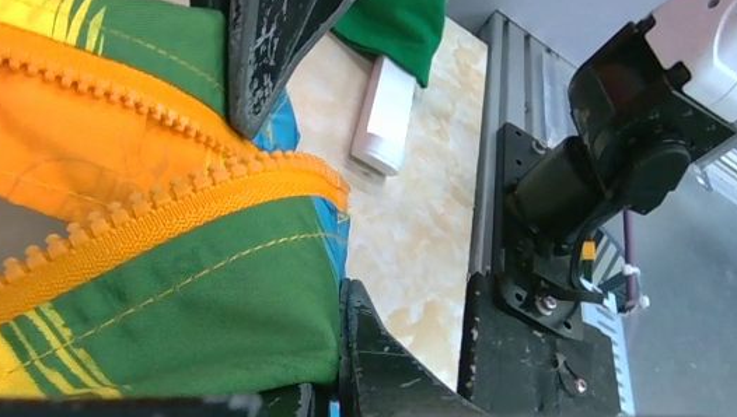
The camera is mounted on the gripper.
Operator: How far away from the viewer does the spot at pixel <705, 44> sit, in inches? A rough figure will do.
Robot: About 13 in
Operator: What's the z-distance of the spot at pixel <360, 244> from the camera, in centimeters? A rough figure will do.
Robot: About 35 cm
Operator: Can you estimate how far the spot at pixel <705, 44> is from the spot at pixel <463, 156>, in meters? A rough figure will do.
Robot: About 0.18 m
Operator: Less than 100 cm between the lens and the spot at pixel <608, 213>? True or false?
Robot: True
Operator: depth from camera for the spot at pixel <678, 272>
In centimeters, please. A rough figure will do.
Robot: About 54 cm
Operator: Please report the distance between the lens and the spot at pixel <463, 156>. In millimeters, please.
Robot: About 470 mm
